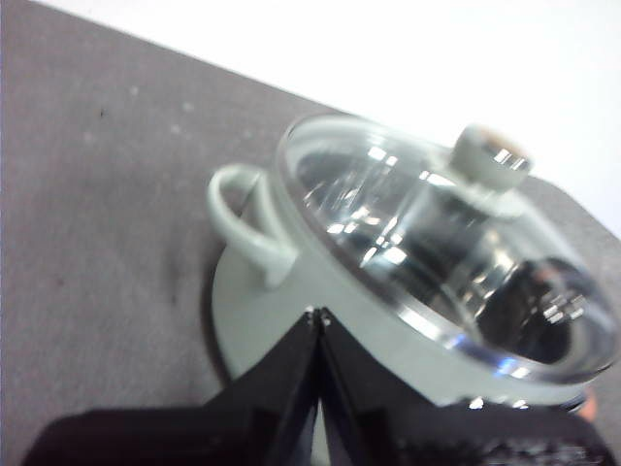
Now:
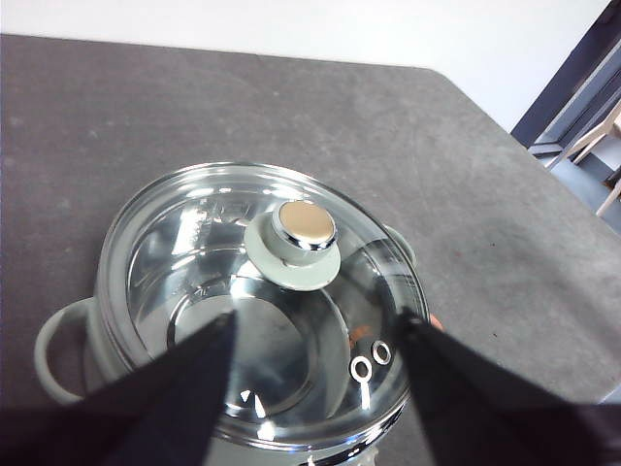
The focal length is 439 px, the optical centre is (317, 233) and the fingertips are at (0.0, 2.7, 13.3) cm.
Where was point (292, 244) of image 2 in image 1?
[487, 155]
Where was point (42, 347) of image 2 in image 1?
[216, 187]
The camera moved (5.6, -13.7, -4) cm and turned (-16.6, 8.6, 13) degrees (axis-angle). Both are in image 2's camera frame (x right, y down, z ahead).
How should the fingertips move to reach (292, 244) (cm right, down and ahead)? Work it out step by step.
Same point in image 1: (487, 155)
Lens distortion: small
With the camera's turn undone = (487, 155) rotated by (16.6, -8.6, -13) degrees = (391, -13)
Shift in y = -13 − 244 = -257 px
Pixels from centre = -13 − 233 = -246 px
Depth = (focal length × move down − pixels from centre × move ahead) ÷ shift = (439 × (-13.7) − (-246) × (-4)) ÷ (-257) = (-6014.3 − 984) ÷ (-257) = -6998.3 ÷ (-257) = 27.2 cm
Right of the camera = (x − centre x) × depth ÷ focal length = (292 − 317) × 27.2 ÷ 439 = -1.5 cm
Down from the camera = (y − centre y) × depth ÷ focal length = (244 − 233) × 27.2 ÷ 439 = 0.7 cm
Offset = (right, down, depth) − fingertips = (-1.5, 0.7, 27.2) − (0.0, 2.7, 13.3) = (-1.5, -2.0, 13.9) cm
Between the fingers? no
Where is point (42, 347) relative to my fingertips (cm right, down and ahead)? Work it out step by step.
Same point in image 1: (216, 187)
Lens distortion: small
With the camera's turn undone = (216, 187) rotated by (16.6, -8.6, -13) degrees = (109, 81)
Shift in y = 81 − 347 = -266 px
Pixels from centre = 81 − 233 = -152 px
Depth = (focal length × move down − pixels from centre × move ahead) ÷ shift = (439 × (-13.7) − (-152) × (-4)) ÷ (-266) = (-6014.3 − 608) ÷ (-266) = -6622.3 ÷ (-266) = 24.9 cm
Right of the camera = (x − centre x) × depth ÷ focal length = (42 − 317) × 24.9 ÷ 439 = -15.6 cm
Down from the camera = (y − centre y) × depth ÷ focal length = (347 − 233) × 24.9 ÷ 439 = 6.5 cm
Offset = (right, down, depth) − fingertips = (-15.6, 6.5, 24.9) − (0.0, 2.7, 13.3) = (-15.6, 3.8, 11.6) cm
Between the fingers? no
